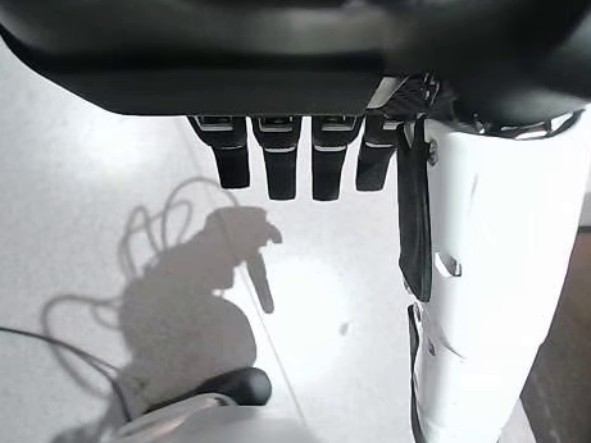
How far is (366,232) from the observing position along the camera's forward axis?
1.914 ft

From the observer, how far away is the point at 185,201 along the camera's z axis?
1.822 ft

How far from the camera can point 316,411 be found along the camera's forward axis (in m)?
0.540

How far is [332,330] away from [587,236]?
1.256ft

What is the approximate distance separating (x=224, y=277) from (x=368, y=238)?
204mm

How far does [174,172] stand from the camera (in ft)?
1.834

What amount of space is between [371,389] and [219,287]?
0.799 ft

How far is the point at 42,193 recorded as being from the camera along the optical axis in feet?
1.751

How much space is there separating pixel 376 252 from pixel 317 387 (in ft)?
0.646

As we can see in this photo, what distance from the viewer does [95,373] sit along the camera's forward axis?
50.9 cm

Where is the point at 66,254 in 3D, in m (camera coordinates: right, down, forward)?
(-0.285, 0.041, 0.527)

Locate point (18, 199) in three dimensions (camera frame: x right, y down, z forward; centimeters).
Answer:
(-34.3, -2.8, 52.9)

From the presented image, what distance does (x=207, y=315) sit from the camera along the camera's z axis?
54.0 cm

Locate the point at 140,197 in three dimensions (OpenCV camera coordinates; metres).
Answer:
(-0.201, -0.031, 0.548)

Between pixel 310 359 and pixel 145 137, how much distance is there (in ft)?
1.199

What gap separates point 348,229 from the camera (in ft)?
1.904

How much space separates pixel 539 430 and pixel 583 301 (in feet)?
0.607

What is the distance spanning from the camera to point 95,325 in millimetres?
519
